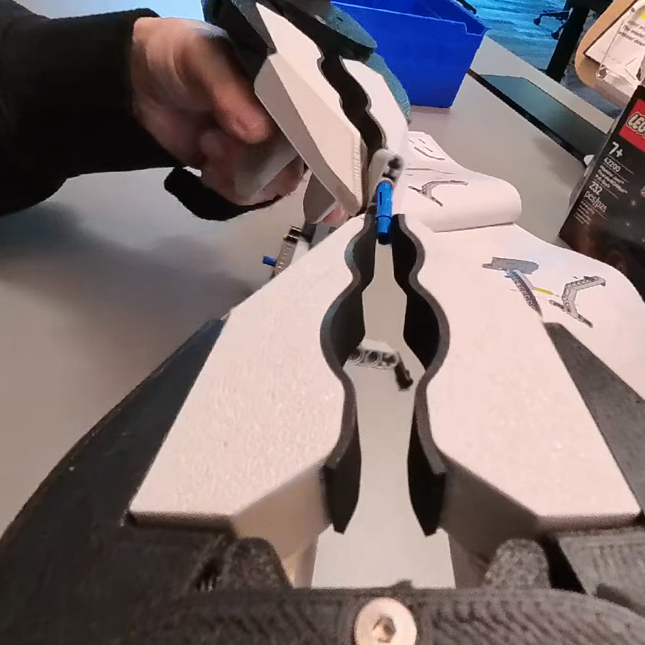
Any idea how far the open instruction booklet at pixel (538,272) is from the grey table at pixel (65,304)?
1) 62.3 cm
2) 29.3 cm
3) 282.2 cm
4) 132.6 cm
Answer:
2
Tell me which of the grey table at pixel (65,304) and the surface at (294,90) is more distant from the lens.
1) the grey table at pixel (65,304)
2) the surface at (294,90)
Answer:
1
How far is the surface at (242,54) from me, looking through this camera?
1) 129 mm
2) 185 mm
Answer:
2
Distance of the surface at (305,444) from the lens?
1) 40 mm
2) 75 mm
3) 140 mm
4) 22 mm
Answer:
2
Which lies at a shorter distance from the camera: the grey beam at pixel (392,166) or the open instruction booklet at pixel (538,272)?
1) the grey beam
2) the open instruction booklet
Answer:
1
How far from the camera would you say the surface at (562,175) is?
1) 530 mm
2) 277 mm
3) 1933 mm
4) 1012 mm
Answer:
1
